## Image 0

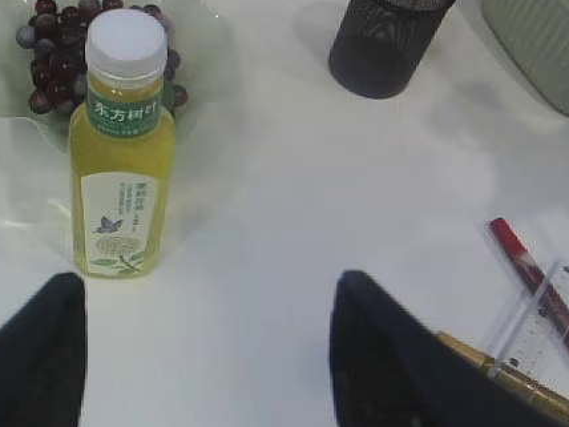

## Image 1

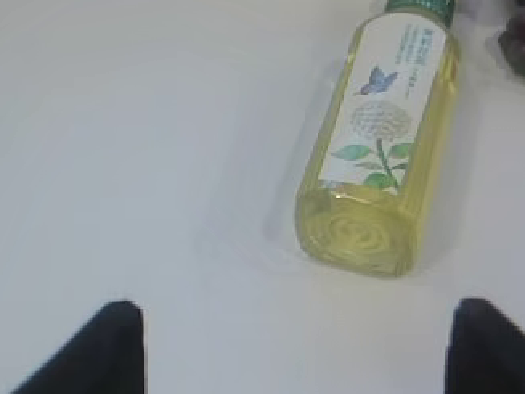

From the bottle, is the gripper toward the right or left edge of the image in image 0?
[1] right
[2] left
[1]
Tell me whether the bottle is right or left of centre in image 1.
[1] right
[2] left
[1]
